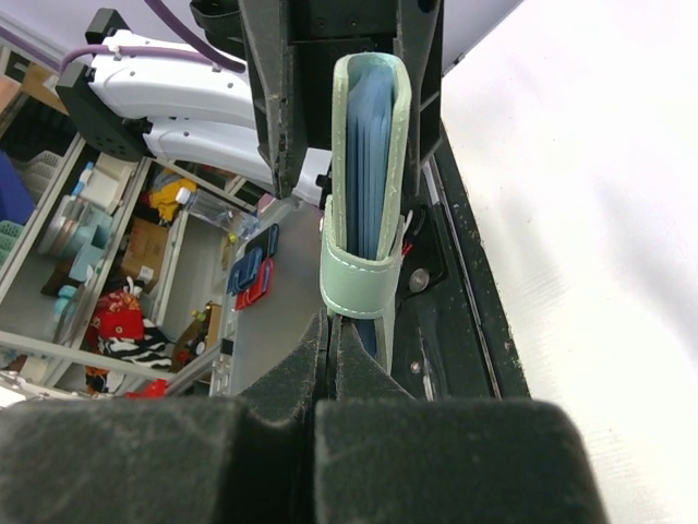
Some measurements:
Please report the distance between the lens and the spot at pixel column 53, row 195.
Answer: 209.9 centimeters.
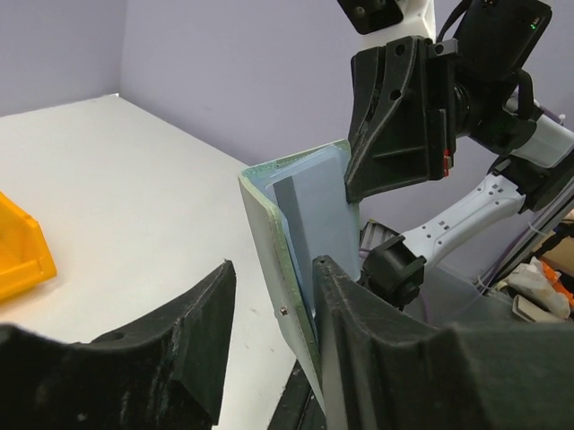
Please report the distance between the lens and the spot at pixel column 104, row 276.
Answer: 47.9 centimeters.
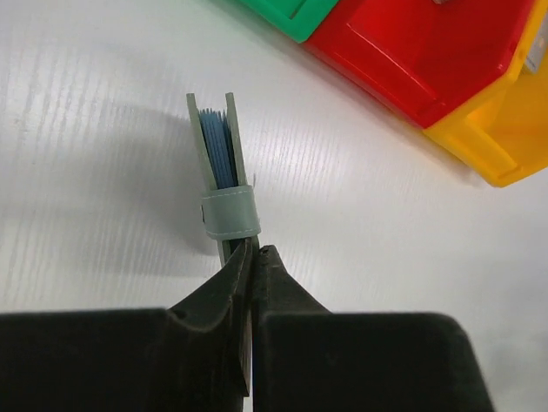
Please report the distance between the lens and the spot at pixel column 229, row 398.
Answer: 6.7 centimeters.
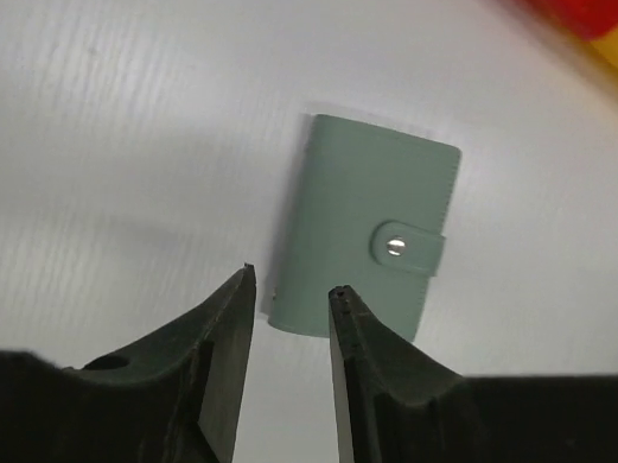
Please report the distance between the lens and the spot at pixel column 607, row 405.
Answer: 3.2 centimeters.
